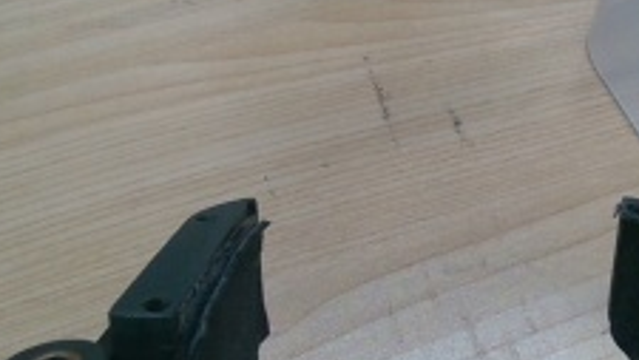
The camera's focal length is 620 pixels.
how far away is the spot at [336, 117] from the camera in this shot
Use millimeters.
The spot at [336, 117] sits about 208 mm away.
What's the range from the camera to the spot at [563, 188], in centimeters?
That's 18.3 cm.
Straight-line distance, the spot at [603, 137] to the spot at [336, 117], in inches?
Roughly 3.4 in.
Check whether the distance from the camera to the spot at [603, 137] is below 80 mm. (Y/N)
N.
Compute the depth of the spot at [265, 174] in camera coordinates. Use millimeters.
I'd say 200 mm.
